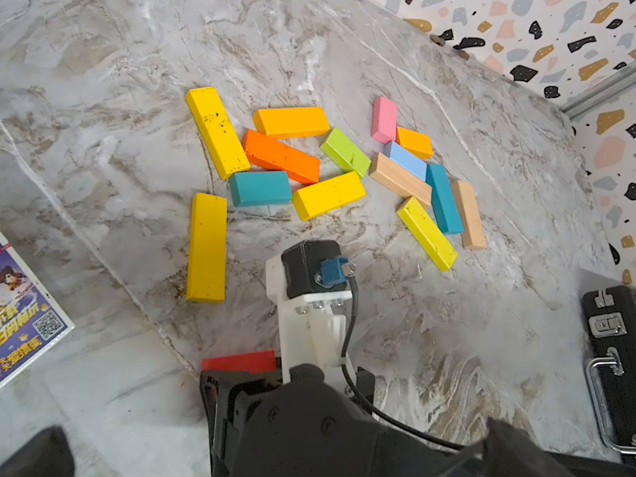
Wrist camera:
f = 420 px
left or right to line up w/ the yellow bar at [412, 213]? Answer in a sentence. Relative to my fingers, the yellow bar at [412, 213] is on my right.
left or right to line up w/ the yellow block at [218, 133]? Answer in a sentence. Relative to my fingers, the yellow block at [218, 133] is on my left.
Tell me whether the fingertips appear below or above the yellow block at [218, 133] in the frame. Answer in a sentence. In the frame, the fingertips are below the yellow block at [218, 133].
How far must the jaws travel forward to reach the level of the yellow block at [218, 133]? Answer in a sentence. The approach-axis offset between the TCP and the yellow block at [218, 133] is 33.3 centimeters.
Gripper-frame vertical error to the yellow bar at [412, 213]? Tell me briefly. The gripper should go 14.3 centimeters down.
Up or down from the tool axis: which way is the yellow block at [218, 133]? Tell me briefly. Shift down.
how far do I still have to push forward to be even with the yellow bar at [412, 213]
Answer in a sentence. Projected onto the approach axis, the distance from the fingertips to the yellow bar at [412, 213] comes to 38.2 centimeters.
